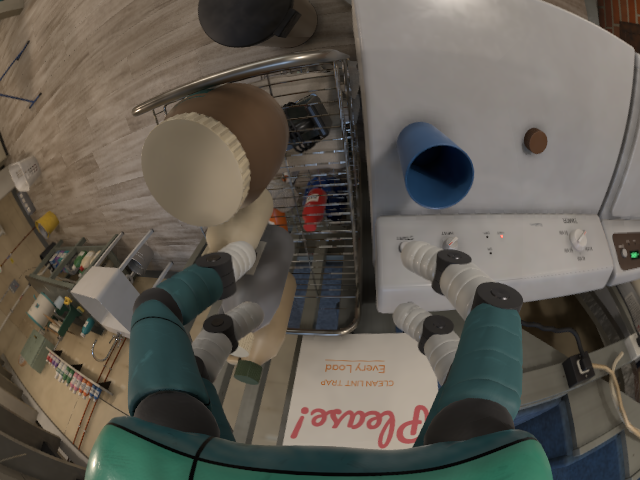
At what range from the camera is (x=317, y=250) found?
95.9cm

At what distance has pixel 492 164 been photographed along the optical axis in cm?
45.7

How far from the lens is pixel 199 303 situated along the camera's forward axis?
0.086 meters

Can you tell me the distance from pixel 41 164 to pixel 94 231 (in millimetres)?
1136

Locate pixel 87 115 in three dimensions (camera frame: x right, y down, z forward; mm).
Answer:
(-1878, -1006, 1310)

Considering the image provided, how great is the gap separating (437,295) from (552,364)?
506mm

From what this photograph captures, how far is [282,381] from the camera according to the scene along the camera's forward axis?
1449 millimetres

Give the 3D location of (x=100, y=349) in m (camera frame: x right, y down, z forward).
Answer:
(-2.096, 1.046, 1.681)

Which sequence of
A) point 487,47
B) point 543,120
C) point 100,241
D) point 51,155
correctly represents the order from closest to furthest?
point 487,47 < point 543,120 < point 51,155 < point 100,241

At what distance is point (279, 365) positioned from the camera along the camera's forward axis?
60.62 inches

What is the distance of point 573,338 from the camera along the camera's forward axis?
115.7 cm

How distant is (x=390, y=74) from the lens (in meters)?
0.384

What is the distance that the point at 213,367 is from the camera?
0.096 metres

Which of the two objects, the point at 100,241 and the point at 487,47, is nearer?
the point at 487,47

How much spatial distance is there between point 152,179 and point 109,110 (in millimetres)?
1906

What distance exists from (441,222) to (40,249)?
5.383 meters

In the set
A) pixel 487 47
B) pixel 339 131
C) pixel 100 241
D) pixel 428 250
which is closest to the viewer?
pixel 428 250

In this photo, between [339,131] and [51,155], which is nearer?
[339,131]

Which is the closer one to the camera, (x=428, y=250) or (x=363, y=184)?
(x=428, y=250)

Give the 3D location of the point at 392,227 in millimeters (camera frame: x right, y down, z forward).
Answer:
(161, -28, 560)

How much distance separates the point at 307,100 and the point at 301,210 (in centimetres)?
73.9

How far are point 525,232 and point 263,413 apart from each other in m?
1.570

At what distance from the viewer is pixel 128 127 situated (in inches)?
54.86
